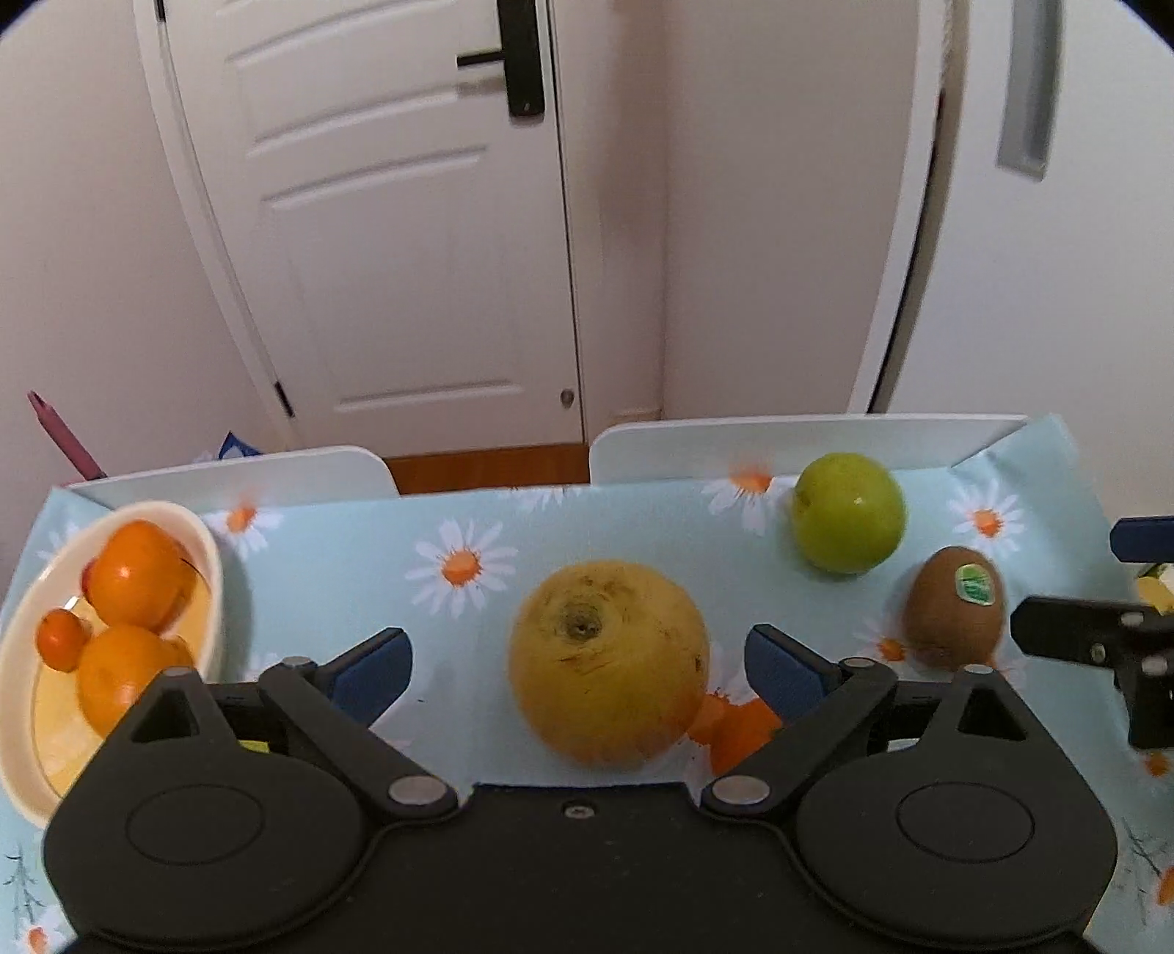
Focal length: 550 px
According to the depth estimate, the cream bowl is 0.222 m from the camera.
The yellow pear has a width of 0.066 m.
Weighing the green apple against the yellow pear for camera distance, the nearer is the yellow pear.
